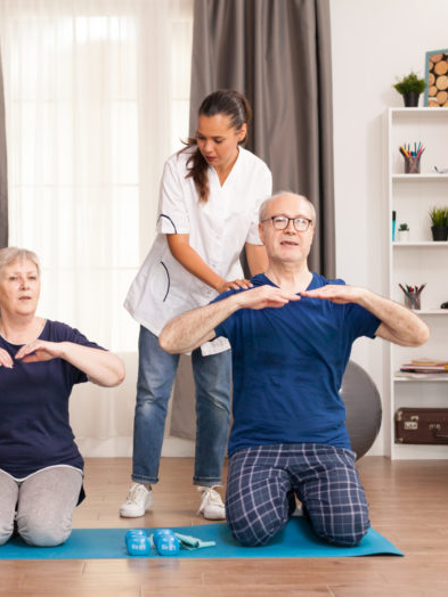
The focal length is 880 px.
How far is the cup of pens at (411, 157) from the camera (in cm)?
463.3
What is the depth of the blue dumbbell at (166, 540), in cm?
258.4
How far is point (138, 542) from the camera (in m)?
2.58
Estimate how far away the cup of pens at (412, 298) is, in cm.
461.3
